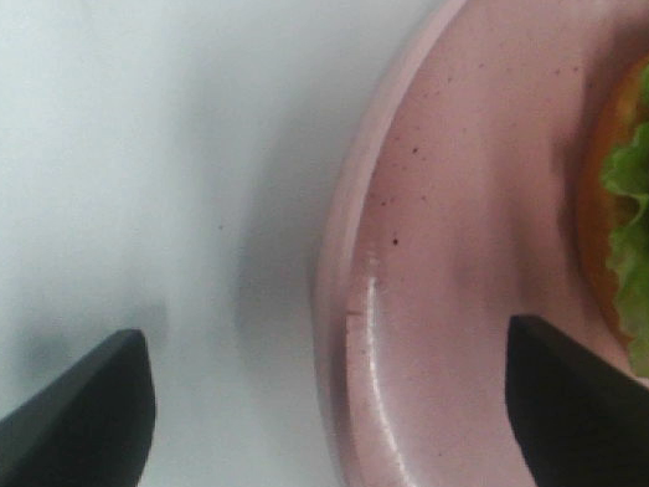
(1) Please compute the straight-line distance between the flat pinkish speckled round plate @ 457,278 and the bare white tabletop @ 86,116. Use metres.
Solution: 0.099 m
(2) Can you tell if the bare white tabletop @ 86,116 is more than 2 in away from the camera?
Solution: yes
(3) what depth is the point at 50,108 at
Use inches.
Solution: 5.0 in
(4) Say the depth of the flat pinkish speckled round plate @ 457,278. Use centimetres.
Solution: 16.5 cm
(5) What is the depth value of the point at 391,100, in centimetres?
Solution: 15.1 cm
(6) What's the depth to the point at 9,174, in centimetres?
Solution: 12.6 cm
